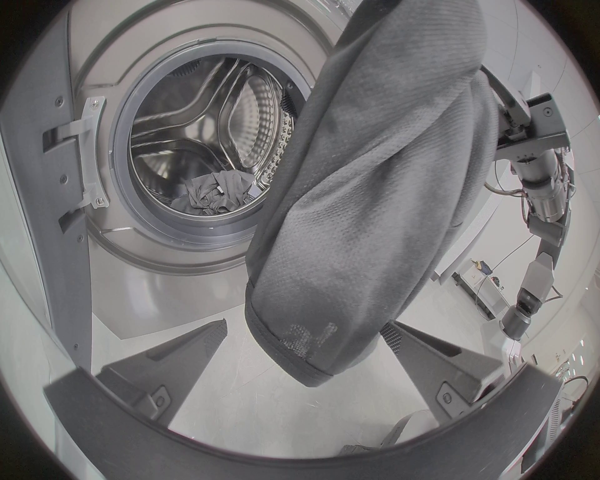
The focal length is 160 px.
> How much deeper does the point at (x=195, y=129) sit in the image than the point at (x=187, y=111)?
About 48 mm.
> What is the distance between the camera and the point at (x=186, y=205)?
Estimated at 347 mm.
> distance the point at (x=411, y=312) and the point at (x=187, y=111)
~1422 mm
> Could you estimate how far the point at (x=327, y=366) is from the camera?
Approximately 80 mm.
> Could you check if the point at (x=200, y=258) is closer to the camera than 140 mm? Yes or no?
no
> Depth reading at the point at (x=208, y=102)?
307 mm.
> Estimate depth: the point at (x=411, y=312).
I'd estimate 868 mm.
